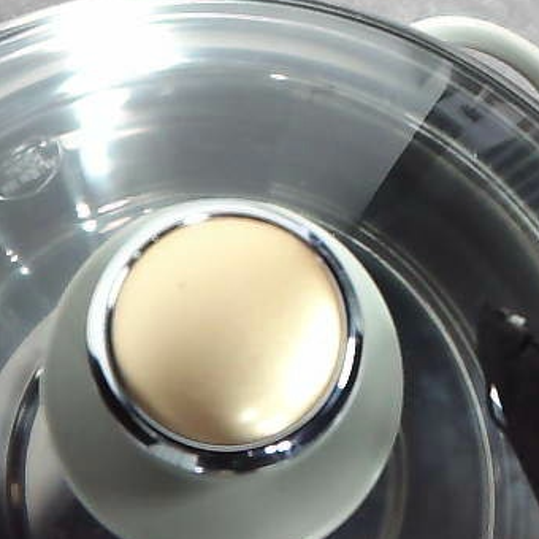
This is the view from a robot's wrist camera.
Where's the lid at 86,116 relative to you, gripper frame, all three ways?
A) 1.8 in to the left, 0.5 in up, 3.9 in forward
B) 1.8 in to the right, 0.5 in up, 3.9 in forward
A
